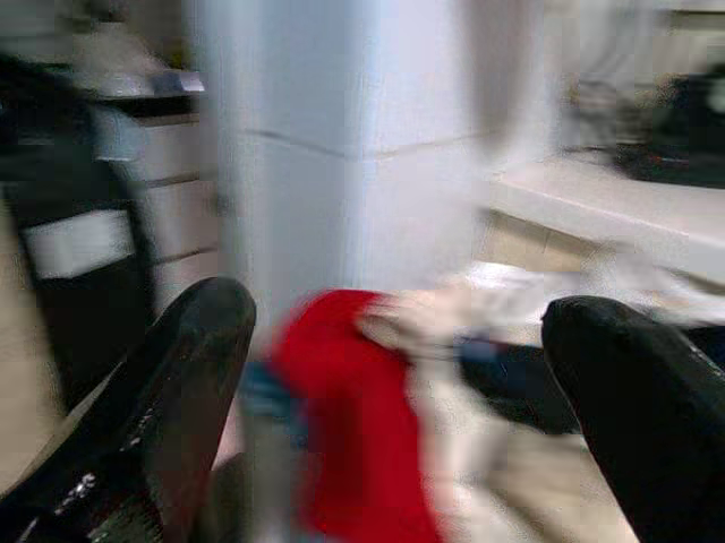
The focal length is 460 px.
[request] how wide the white care label at (69,248) is? No need to be exact.
[reply] Roughly 0.05 m.
[request] What's the z-distance of the red garment from the camera? No need to be exact.
[reply] Somewhere near 0.21 m.
[request] What distance separates the white care label at (69,248) from the camera? No need to be exact.
[reply] It's about 0.37 m away.
[request] Measure the straight-line distance from the red garment at (364,498) to the white care label at (69,248). No need to be exact.
[reply] Best guess: 0.31 m.
